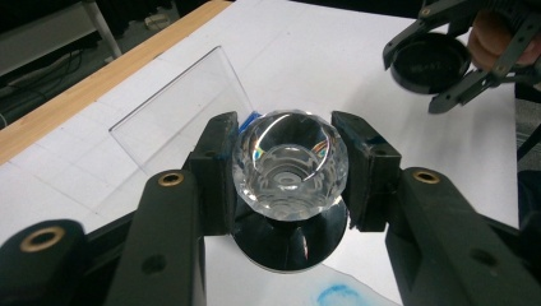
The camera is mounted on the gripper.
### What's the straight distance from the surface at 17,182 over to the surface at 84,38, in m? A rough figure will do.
1.67

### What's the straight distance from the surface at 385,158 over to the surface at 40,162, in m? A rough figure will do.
0.38

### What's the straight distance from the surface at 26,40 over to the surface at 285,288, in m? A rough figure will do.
1.78

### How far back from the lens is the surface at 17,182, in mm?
294

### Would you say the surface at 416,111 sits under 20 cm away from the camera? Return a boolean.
false

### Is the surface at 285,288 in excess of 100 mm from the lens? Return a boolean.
true

